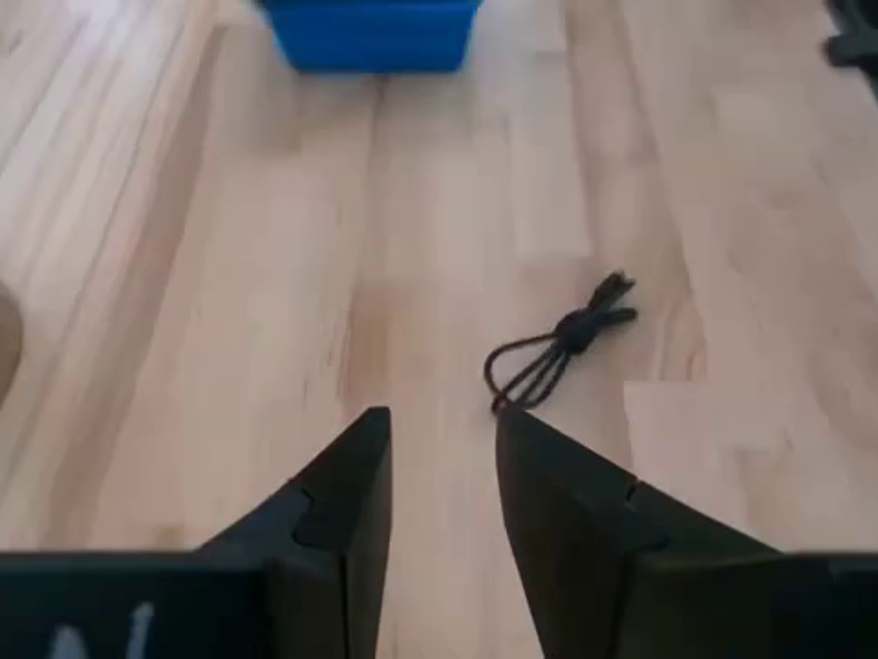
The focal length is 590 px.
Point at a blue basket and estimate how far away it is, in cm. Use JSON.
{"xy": [375, 35], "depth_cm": 40.0}
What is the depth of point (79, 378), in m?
0.317
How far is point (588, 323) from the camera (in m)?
0.306
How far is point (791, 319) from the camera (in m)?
0.311
